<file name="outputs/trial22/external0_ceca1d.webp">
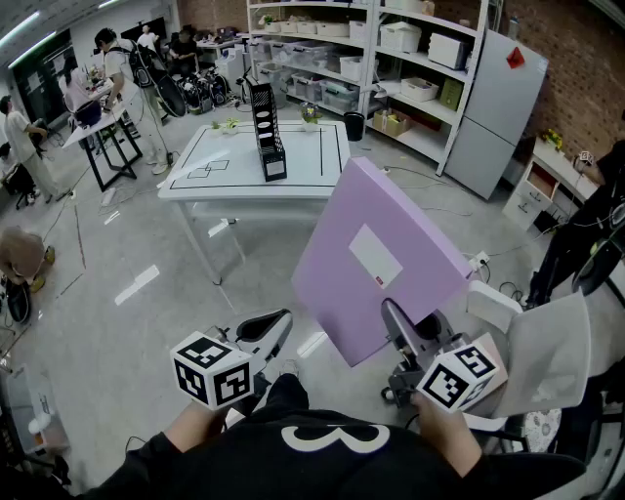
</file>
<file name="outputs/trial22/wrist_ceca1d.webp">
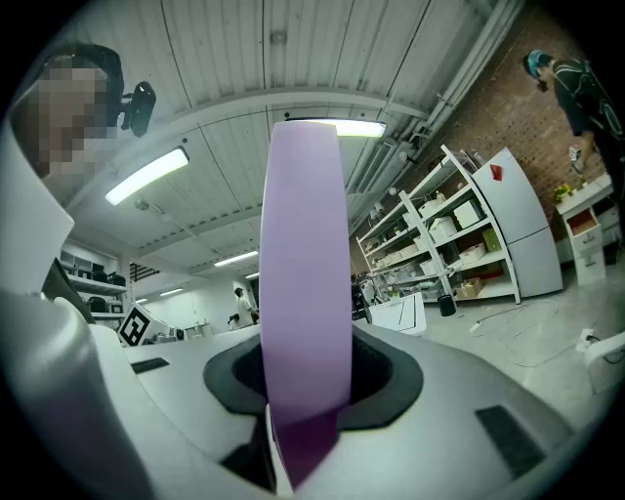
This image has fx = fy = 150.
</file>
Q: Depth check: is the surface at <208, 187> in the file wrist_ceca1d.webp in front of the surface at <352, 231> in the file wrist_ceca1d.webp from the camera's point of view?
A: Yes.
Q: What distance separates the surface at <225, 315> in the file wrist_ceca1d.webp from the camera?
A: 5.1 meters.
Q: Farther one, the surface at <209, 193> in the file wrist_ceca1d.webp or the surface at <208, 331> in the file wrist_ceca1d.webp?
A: The surface at <208, 331> in the file wrist_ceca1d.webp.
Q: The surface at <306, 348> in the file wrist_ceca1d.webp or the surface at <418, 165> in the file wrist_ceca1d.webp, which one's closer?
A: The surface at <306, 348> in the file wrist_ceca1d.webp.
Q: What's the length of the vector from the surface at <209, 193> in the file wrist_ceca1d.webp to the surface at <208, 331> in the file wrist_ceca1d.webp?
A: 5.6 meters.
